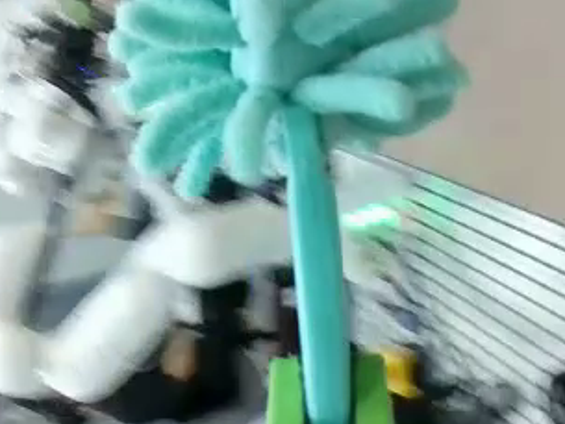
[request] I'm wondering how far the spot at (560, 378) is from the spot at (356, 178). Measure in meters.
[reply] ~0.523 m
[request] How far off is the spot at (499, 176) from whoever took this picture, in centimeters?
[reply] Around 61.9 cm.
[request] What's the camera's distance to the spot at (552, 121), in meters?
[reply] Roughly 0.534 m from the viewpoint.
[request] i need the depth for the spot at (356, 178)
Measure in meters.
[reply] Close to 1.092 m.
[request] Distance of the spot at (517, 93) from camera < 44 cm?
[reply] nope
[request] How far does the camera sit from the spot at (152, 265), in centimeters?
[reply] It's roughly 99.8 cm from the lens.
